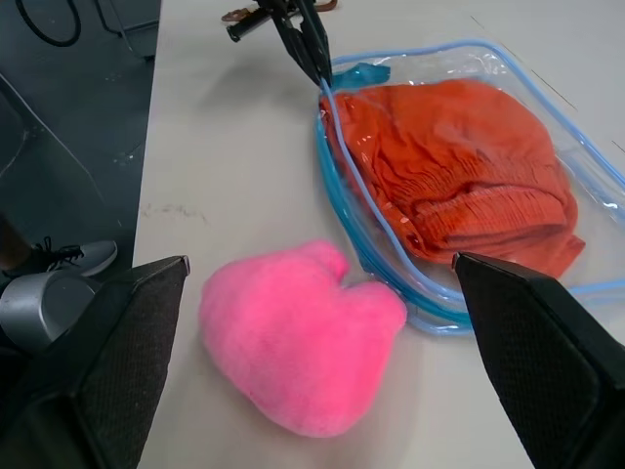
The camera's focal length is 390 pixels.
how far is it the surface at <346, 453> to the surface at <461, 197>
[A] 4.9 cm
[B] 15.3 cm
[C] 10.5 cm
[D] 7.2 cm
B
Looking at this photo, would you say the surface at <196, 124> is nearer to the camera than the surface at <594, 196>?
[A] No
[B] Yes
A
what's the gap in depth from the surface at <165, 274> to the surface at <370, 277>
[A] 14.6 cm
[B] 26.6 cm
A
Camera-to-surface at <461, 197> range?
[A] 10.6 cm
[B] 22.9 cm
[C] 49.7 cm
B
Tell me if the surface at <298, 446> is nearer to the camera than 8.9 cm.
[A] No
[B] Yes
A
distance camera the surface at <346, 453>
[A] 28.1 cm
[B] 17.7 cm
B
